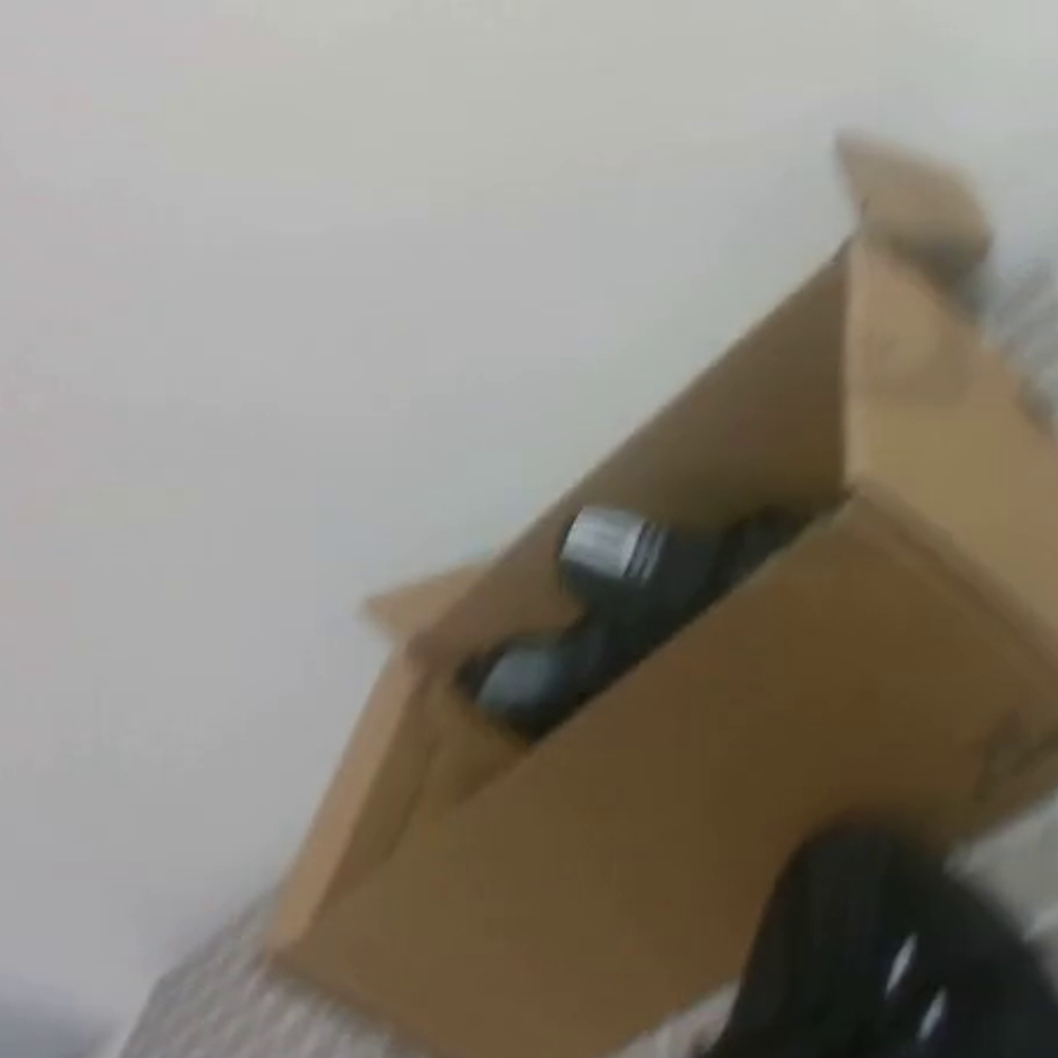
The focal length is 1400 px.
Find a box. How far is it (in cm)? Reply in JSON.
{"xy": [752, 773], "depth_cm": 45.1}
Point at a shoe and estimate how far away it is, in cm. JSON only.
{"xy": [867, 1005], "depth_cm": 37.7}
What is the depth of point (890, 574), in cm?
40.1
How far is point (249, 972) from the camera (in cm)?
97.5
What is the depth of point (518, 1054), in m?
0.550
